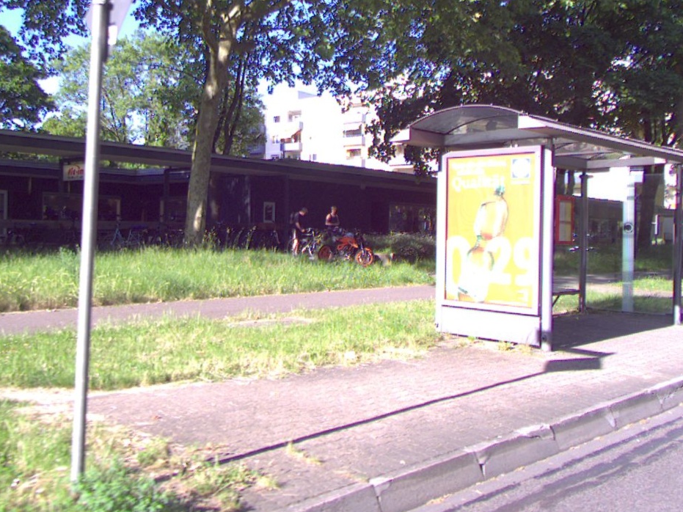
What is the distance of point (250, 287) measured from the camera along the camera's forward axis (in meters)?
13.2

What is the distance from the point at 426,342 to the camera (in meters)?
8.43

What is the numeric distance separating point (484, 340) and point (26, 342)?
514cm

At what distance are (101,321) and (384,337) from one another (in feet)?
10.5

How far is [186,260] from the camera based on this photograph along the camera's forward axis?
1541 centimetres

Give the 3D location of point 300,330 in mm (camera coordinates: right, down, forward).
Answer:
(-489, 822, 8430)

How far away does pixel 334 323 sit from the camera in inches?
327

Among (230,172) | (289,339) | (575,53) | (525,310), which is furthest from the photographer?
(230,172)

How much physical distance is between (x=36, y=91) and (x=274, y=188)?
2635cm

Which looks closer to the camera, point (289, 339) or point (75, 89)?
point (289, 339)

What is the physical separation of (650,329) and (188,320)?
612cm

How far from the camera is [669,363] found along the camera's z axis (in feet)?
26.6

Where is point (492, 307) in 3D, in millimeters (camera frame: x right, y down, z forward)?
(1769, 590, 9065)

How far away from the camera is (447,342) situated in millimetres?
8418

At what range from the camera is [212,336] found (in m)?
7.62

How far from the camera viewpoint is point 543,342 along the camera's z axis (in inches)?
352

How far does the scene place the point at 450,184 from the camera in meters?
9.37

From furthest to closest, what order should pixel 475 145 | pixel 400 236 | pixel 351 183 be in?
pixel 351 183 → pixel 400 236 → pixel 475 145

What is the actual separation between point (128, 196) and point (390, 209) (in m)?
14.0

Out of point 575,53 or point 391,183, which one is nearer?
point 575,53

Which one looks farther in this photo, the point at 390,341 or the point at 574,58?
the point at 574,58

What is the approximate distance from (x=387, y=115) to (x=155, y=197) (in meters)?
15.3

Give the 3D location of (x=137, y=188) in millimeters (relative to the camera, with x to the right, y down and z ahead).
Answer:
(-11098, -3557, 38465)
